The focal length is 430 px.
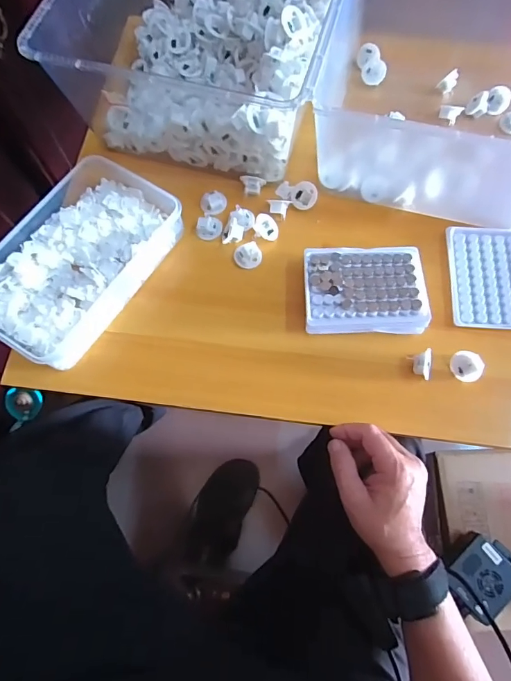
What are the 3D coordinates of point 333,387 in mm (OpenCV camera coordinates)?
(87, 52, 473)

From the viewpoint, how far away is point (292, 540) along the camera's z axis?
0.473 meters

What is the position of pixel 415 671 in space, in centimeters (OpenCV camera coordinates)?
(14.0, 28.8, 36.4)

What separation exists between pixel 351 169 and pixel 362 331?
0.211 meters

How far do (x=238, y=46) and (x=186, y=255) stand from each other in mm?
279

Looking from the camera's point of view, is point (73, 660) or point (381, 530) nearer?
point (381, 530)

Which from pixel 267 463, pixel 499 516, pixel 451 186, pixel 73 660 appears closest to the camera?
pixel 73 660

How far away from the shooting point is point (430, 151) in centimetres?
52.9

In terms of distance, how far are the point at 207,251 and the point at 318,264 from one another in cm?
13.8

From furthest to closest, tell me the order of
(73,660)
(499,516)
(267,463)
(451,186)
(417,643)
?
1. (267,463)
2. (499,516)
3. (451,186)
4. (73,660)
5. (417,643)

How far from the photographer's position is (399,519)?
383 millimetres

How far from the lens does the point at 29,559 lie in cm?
48.2

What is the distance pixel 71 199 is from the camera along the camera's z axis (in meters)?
0.525

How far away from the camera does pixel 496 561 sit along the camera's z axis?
20.16 inches

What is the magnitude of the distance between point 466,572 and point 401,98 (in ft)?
2.044

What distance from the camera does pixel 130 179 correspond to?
0.524 m

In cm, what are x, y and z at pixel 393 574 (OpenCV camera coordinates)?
(12.5, 21.2, 38.0)

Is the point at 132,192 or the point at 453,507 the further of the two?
the point at 453,507

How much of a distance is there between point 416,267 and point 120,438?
54.9 cm

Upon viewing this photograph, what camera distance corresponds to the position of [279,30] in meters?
0.493

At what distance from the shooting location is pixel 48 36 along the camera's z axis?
46.3 centimetres

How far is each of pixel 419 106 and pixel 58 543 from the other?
718 millimetres

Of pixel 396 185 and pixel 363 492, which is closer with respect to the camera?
pixel 363 492
